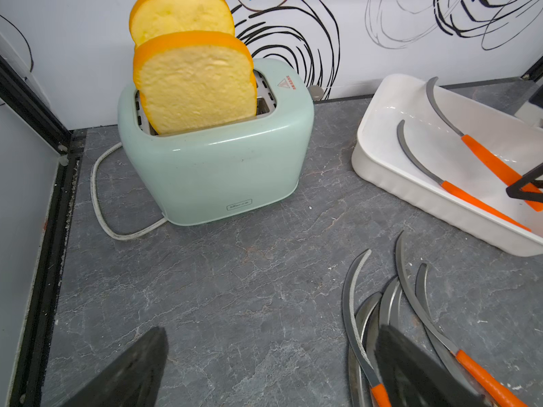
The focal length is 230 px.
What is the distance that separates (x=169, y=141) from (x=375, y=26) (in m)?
0.479

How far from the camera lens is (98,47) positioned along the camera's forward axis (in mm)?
375

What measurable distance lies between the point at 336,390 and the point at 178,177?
0.304m

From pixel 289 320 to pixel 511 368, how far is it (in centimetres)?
30.3

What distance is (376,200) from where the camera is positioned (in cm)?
41.1

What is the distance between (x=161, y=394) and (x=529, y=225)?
62.0 cm

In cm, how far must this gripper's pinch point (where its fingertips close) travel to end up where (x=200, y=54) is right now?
18.8

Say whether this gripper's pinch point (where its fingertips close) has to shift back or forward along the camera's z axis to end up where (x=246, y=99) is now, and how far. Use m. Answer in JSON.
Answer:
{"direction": "forward", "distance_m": 0.141}

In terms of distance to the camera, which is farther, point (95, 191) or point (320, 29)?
point (320, 29)

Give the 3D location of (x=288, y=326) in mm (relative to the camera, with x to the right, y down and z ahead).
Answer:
(23, 155, 306)

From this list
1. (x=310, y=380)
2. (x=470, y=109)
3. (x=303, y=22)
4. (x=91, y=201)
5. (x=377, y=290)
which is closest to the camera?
(x=310, y=380)

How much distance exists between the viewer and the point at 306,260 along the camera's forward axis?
1.147 ft

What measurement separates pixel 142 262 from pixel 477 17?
0.798 m

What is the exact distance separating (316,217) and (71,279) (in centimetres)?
36.8

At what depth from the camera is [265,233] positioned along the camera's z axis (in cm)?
36.4

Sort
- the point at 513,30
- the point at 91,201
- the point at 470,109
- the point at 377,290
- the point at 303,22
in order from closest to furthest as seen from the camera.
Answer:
the point at 377,290 → the point at 91,201 → the point at 303,22 → the point at 470,109 → the point at 513,30

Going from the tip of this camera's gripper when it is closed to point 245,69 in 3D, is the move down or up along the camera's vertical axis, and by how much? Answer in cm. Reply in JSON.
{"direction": "up", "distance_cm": 16.3}

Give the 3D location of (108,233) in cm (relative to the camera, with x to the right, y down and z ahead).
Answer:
(-24.3, 4.2, 33.9)

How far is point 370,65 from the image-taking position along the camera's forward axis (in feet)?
1.726

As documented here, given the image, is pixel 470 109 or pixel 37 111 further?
pixel 470 109

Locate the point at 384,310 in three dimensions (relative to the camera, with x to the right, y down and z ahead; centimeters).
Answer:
(15.9, 14.1, 32.0)

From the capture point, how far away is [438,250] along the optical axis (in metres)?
0.375

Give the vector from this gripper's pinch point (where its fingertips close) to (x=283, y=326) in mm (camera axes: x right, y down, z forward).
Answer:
(16, 103, 210)

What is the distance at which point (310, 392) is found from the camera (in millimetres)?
274

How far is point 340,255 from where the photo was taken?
358mm

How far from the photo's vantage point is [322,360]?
0.953 ft
